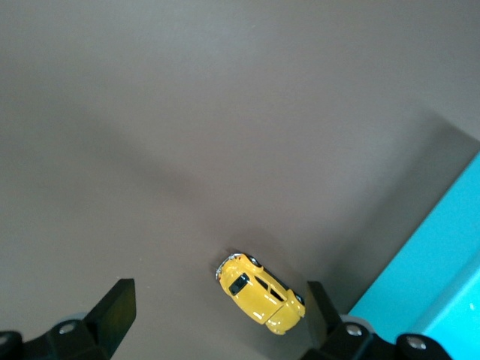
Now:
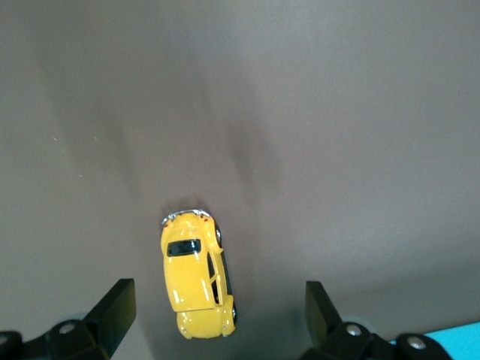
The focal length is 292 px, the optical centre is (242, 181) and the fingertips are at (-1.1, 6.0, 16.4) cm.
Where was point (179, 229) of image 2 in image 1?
[228, 275]
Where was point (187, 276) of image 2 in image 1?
[253, 298]
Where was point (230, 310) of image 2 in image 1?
[295, 299]
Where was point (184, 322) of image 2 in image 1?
[273, 326]
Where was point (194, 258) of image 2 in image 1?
[250, 285]
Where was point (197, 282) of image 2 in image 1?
[262, 298]
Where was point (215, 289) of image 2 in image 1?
[275, 294]
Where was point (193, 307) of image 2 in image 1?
[271, 314]
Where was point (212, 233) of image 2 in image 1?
[248, 263]
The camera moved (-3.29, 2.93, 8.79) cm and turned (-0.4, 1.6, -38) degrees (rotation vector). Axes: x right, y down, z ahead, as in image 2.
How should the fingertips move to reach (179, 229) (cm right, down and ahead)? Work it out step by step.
Same point in image 1: (228, 275)
Lens distortion: small
Without the rotation = (228, 275) rotated by (0.4, -1.6, 38) degrees = (166, 242)
Disparity in x = 166 − 179 = -13 px
Pixels from centre = 166 − 242 = -76 px
Depth = (focal length × move right − pixels from centre × move ahead) ÷ disparity = (292 × (-3.29) − (-76) × 8.79) ÷ (-13) = (-960.68 − (-668.04)) ÷ (-13) = -292.64 ÷ (-13) = 22.5 cm
Right of the camera = (x − centre x) × depth ÷ focal length = (179 − 242) × 22.5 ÷ 292 = -4.9 cm
Down from the camera = (y − centre y) × depth ÷ focal length = (229 − 181) × 22.5 ÷ 292 = 3.7 cm
From the fingertips = (right, down, depth) − fingertips = (-4.9, 3.7, 22.5) − (-1.1, 6.0, 16.4) = (-3.8, -2.3, 6.1) cm
Between the fingers? no
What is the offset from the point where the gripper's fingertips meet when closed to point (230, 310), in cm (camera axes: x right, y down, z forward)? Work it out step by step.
Same point in image 1: (295, 299)
Lens distortion: small
Without the rotation = (295, 299) rotated by (0.4, -1.6, 38) degrees = (204, 302)
Disparity in x = 204 − 230 = -26 px
Pixels from centre = 204 − 242 = -38 px
Depth = (focal length × move right − pixels from centre × move ahead) ÷ disparity = (292 × (-3.29) − (-38) × 8.79) ÷ (-26) = (-960.68 − (-334.02)) ÷ (-26) = -626.66 ÷ (-26) = 24.1 cm
Right of the camera ≈ -1.0 cm
Down from the camera ≈ 10.8 cm
From the fingertips = (right, down, depth) − fingertips = (-1.0, 10.8, 24.1) − (-1.1, 6.0, 16.4) = (0.1, 4.8, 7.7) cm
Between the fingers? no
